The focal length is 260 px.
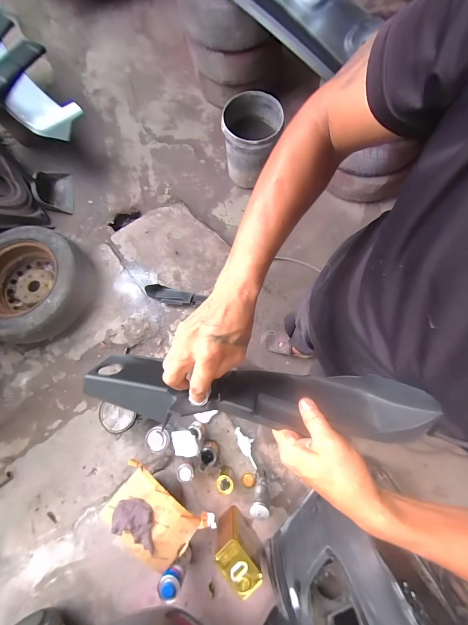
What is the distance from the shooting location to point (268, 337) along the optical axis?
4.220ft

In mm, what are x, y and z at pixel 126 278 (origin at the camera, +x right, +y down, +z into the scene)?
(-578, -182, 1405)

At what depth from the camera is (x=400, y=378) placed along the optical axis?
30.1 centimetres

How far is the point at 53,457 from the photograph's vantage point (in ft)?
3.963

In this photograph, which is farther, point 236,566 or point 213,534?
point 213,534

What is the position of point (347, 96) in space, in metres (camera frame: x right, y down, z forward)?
(0.114, -0.216, 0.261)

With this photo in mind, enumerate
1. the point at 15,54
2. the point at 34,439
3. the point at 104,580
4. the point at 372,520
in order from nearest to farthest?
the point at 372,520, the point at 104,580, the point at 34,439, the point at 15,54

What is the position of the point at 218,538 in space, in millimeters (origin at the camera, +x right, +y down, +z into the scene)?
(-66, 942, 1086)

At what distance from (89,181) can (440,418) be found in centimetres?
197.3

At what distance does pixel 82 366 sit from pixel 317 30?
5.643ft

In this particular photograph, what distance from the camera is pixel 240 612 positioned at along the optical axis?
105.1 centimetres

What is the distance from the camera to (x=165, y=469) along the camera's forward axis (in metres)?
1.174

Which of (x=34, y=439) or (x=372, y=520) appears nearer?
(x=372, y=520)

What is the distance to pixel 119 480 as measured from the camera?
119.0cm

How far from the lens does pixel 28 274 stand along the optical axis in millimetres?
1393

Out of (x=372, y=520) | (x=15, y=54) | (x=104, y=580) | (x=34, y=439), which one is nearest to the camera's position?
(x=372, y=520)

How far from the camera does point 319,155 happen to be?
30.0 centimetres

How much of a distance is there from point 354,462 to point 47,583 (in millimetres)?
1576

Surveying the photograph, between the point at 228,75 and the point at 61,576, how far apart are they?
8.201ft

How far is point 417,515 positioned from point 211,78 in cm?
189.0

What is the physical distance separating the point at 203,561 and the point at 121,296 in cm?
126.9

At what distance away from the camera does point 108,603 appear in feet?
3.578
